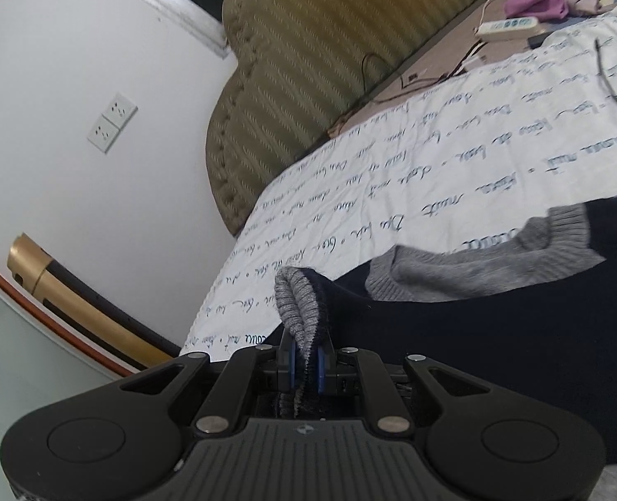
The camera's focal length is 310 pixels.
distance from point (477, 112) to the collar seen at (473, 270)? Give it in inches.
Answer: 10.1
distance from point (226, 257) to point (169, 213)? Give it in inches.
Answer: 9.0
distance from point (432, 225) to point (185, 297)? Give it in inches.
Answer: 35.1
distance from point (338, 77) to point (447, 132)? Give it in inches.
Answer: 23.5
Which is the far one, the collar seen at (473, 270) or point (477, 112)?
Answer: point (477, 112)
